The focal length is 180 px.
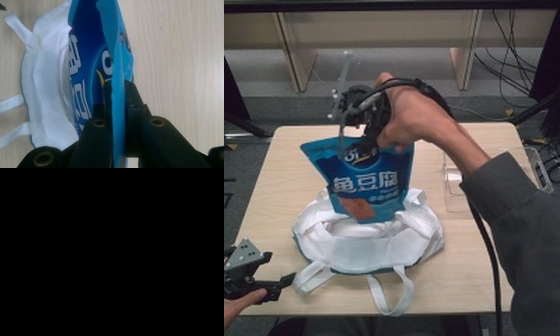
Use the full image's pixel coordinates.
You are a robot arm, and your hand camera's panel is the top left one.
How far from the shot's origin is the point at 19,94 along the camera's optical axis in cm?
36.6

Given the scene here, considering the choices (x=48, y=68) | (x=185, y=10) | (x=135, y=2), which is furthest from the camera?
(x=185, y=10)

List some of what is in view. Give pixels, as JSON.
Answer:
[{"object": "pouch", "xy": [108, 56]}]

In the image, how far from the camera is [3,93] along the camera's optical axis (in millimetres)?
359

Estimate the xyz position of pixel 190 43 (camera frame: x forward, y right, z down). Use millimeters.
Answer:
(469, 202, -104)

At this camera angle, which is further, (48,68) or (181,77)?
(181,77)

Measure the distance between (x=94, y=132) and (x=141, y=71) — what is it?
0.380 meters

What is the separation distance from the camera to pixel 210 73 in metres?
0.480

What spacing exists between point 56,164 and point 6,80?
37.3 cm

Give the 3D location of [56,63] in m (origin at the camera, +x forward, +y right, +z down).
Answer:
(0.326, -0.103, -0.038)

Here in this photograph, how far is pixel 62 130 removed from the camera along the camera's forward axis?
14.01 inches

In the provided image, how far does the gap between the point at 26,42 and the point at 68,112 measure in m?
0.154

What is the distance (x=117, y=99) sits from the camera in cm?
7.9

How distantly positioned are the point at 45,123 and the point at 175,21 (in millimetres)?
396

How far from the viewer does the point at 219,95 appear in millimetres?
485

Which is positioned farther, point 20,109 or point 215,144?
point 215,144

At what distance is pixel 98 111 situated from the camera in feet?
0.280

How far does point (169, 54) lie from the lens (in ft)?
1.488
